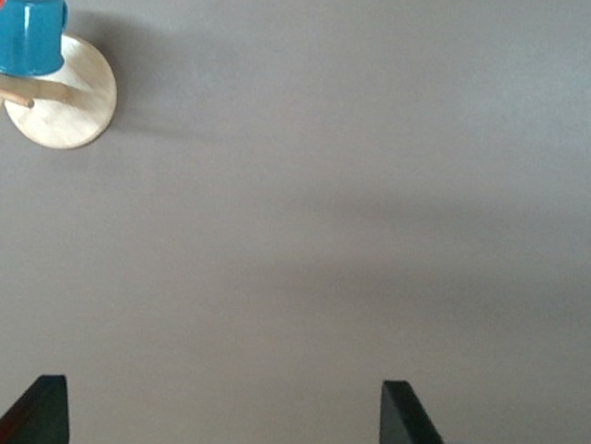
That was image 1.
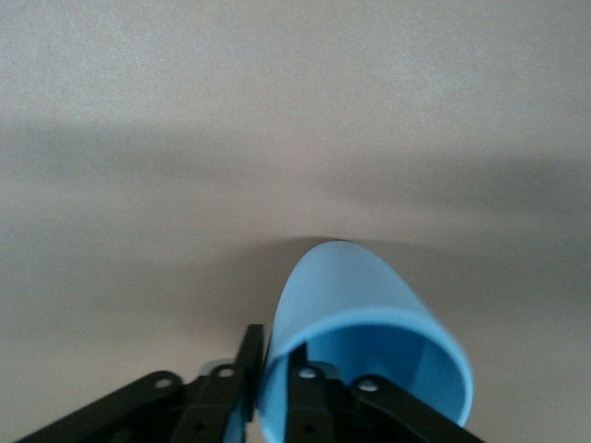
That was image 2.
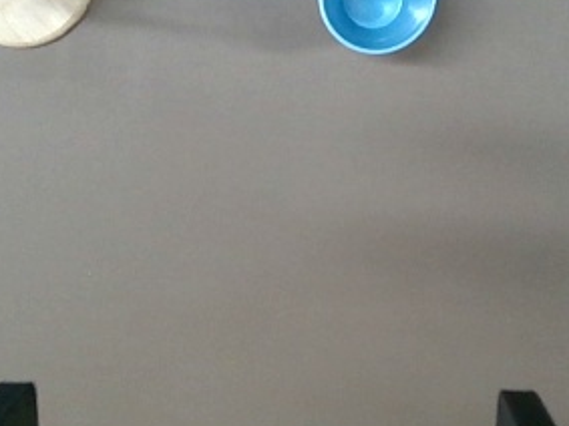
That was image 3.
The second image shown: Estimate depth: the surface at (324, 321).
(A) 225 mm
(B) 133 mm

B

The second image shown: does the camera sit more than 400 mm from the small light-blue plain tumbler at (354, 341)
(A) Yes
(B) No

B

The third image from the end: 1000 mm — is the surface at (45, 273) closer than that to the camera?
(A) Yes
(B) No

A

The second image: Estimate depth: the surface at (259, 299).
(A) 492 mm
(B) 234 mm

B

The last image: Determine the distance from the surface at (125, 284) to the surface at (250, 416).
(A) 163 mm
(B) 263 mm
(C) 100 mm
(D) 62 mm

A

